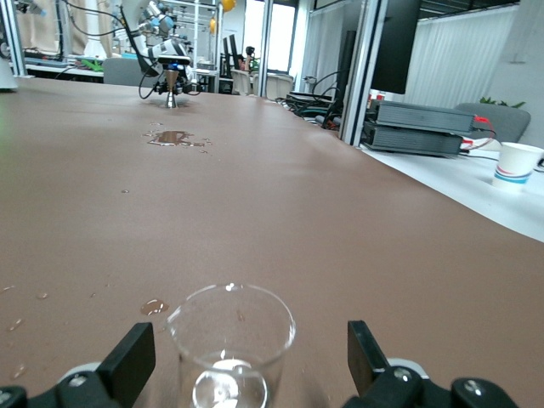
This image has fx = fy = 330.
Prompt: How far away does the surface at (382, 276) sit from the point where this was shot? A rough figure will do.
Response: about 29 cm

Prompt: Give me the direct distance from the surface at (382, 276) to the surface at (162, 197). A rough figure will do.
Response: about 26 cm

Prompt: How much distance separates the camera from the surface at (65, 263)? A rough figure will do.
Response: about 26 cm

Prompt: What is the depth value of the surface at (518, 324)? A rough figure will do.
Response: about 24 cm

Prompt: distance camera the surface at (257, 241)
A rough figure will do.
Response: about 32 cm

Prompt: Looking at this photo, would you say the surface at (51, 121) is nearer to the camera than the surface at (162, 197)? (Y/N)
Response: N

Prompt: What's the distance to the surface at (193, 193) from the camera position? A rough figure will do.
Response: about 42 cm

